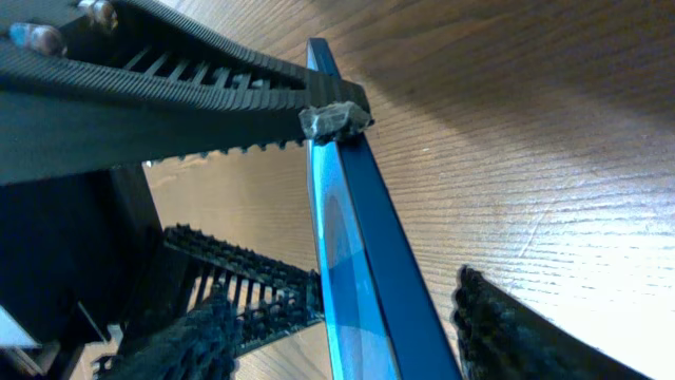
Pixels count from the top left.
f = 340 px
Report the point-to-point distance between the surface at (593, 94) and the surface at (515, 20).
(A) 2.6 centimeters
(B) 4.8 centimeters
-> (B) 4.8 centimeters
The surface at (622, 82) from the surface at (68, 358), distance?
(A) 22.0 centimeters
(B) 38.4 centimeters
(C) 12.6 centimeters
(D) 7.2 centimeters
-> (A) 22.0 centimeters
Which one is more in the foreground, the surface at (68, 358) or the surface at (622, 82)?
(A) the surface at (622, 82)
(B) the surface at (68, 358)
-> (B) the surface at (68, 358)
What distance is the surface at (229, 323) from the camera at?
(A) 6.7 centimeters
(B) 10.0 centimeters
(C) 22.4 centimeters
(D) 15.0 centimeters
-> (B) 10.0 centimeters
How much distance separates the camera from the surface at (515, 20)?
(A) 15.5 centimeters
(B) 10.3 centimeters
-> (A) 15.5 centimeters
How far from the surface at (313, 25) is the surface at (229, 323)?
(A) 11.4 centimeters
(B) 23.0 centimeters
(C) 5.7 centimeters
-> (B) 23.0 centimeters
